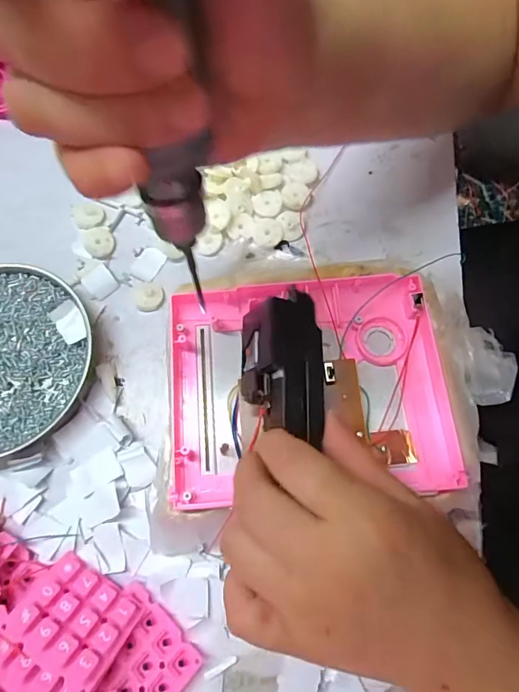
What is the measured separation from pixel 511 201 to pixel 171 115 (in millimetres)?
819

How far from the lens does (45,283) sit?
0.31 meters

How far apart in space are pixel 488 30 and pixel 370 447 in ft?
0.75

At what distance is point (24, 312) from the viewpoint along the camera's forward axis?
0.31 m

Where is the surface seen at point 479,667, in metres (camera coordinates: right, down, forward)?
(0.085, 0.124, 0.170)

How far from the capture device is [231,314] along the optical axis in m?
0.28

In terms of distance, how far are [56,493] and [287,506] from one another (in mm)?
178

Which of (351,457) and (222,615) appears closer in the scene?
(351,457)

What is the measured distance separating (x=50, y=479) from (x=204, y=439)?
0.11 metres

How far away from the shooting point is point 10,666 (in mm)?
219

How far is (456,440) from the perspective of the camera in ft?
0.81

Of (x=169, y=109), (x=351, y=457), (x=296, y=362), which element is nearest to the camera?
(x=169, y=109)

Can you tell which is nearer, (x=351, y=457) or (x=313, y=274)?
(x=351, y=457)

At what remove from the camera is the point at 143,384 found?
30.3 cm

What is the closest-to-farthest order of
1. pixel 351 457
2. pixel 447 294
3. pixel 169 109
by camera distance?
pixel 169 109
pixel 351 457
pixel 447 294

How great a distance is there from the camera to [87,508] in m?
0.27

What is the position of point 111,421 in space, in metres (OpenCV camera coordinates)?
(-0.099, 0.051, 0.287)

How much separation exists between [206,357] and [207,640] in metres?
0.16

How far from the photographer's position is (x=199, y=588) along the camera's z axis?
25.5 centimetres

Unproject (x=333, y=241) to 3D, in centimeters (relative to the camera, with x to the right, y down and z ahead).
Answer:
(5.8, -8.1, 33.9)

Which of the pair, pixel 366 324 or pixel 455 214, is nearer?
pixel 366 324

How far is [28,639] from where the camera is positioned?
0.23 m

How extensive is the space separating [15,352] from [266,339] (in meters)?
0.19
